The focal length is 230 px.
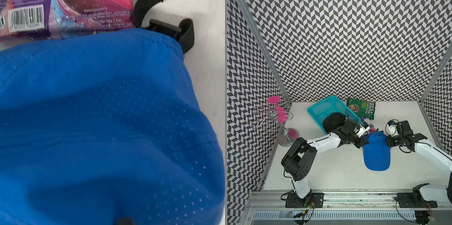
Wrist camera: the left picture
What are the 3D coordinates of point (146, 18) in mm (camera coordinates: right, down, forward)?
(29, -76, 197)

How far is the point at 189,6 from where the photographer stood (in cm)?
19.4

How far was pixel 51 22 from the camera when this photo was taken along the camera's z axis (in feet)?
0.594

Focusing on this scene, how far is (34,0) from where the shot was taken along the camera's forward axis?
18.4 centimetres

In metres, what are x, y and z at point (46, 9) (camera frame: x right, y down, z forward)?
(-0.055, -0.079, 0.182)

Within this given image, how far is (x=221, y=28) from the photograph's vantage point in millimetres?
190

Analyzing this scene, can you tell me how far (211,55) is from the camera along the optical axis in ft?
0.625

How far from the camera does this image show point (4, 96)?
4.06 inches

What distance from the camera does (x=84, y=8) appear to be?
180mm

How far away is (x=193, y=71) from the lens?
192 millimetres

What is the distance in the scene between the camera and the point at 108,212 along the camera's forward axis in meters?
0.090

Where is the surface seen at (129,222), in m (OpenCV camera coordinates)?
(0.005, 0.034, 0.081)
